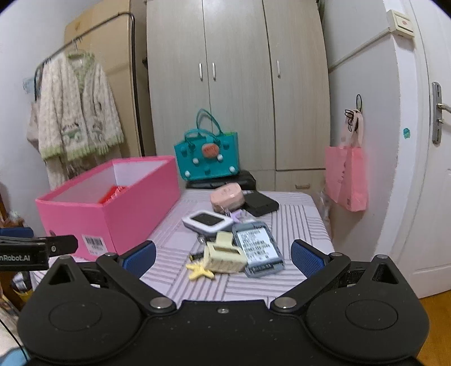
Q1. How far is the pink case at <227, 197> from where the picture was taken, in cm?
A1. 44.1 cm

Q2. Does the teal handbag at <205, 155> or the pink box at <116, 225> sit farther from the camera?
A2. the teal handbag

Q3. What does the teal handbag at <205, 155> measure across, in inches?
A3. 12.6 in

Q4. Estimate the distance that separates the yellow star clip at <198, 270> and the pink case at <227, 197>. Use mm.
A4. 198 mm

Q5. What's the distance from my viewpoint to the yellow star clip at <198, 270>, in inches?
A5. 10.8 in

